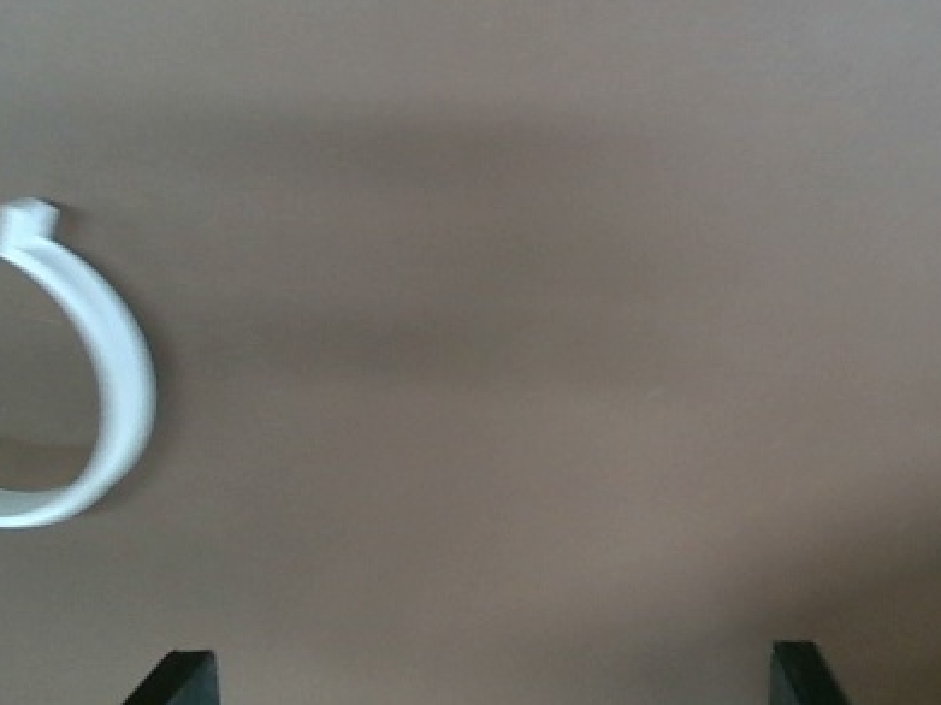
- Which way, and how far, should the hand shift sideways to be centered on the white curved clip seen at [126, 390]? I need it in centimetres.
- 20.8 centimetres to the left
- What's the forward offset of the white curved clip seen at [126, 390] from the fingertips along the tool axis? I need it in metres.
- about 0.304 metres
